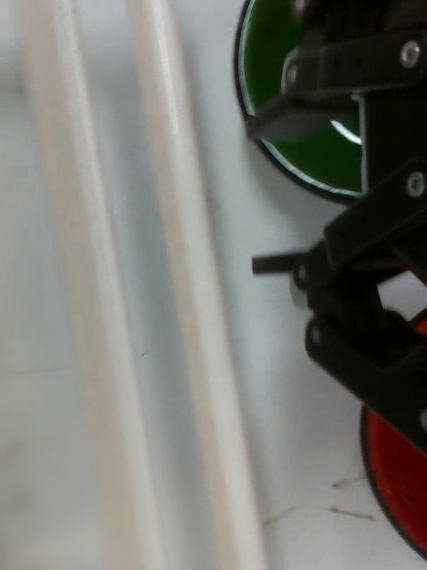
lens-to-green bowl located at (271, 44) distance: 11.3 in
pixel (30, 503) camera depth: 14.3 in
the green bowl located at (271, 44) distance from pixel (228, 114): 2.5 in
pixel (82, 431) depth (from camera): 14.2 in
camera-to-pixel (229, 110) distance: 13.5 in
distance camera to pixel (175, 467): 14.0 in
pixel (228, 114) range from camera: 13.5 in
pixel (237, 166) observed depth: 13.5 in
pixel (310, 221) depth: 13.5 in
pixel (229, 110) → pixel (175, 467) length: 9.2 in
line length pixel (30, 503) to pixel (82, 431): 2.3 in
